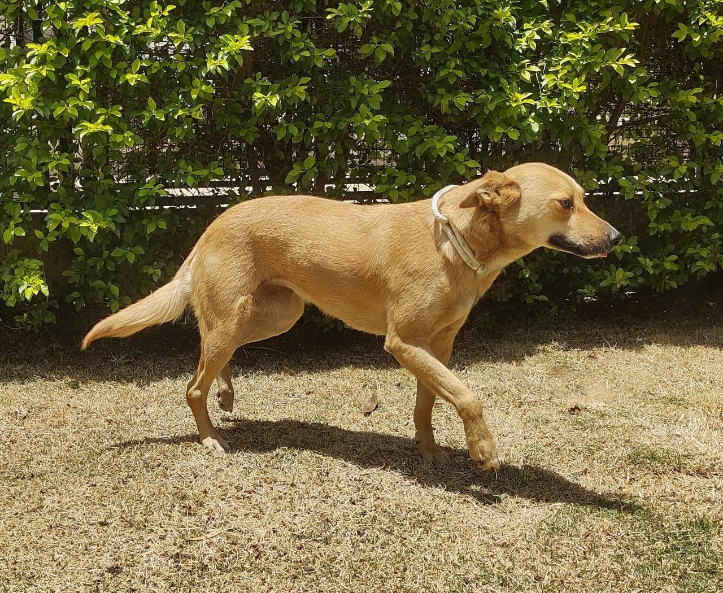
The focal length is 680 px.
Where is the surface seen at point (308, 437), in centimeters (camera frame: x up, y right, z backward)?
(-93, -35, -446)

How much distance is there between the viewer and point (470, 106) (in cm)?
598

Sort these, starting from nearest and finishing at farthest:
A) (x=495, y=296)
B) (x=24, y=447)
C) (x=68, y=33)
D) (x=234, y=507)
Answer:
(x=234, y=507)
(x=24, y=447)
(x=68, y=33)
(x=495, y=296)

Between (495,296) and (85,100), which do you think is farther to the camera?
(495,296)

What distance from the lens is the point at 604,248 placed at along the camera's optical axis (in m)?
3.58

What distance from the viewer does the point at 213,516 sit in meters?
3.46

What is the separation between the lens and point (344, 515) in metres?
3.49

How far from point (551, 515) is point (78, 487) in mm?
2543

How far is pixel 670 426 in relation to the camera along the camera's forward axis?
4.50 metres

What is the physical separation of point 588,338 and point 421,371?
3322mm

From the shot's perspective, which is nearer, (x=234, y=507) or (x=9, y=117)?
(x=234, y=507)

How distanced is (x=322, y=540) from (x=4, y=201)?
381 cm

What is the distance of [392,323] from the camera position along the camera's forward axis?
12.6ft

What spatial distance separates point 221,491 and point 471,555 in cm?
139

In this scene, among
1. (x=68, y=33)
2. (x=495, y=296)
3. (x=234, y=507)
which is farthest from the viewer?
(x=495, y=296)

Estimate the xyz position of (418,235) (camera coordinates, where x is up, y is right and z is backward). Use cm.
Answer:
(35, 32, -389)

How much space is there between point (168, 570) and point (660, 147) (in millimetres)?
5811

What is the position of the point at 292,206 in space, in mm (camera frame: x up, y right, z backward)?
(558, -425, -4230)

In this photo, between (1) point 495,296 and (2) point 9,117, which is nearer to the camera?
(2) point 9,117

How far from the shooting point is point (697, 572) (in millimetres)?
3010

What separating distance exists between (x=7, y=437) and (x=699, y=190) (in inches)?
245

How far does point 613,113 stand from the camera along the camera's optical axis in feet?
21.2

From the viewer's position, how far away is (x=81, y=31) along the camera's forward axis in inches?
198
